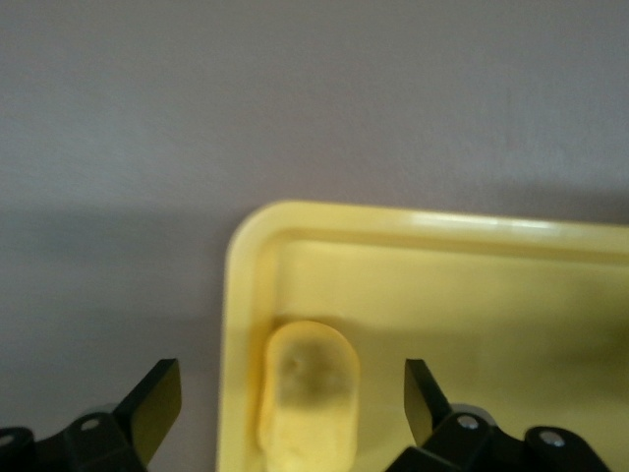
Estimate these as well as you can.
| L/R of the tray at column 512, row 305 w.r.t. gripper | Right. |
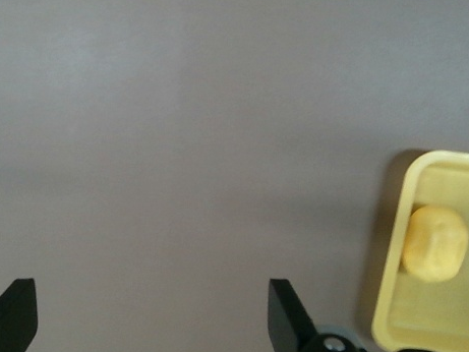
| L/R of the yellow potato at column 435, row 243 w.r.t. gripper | Right. |
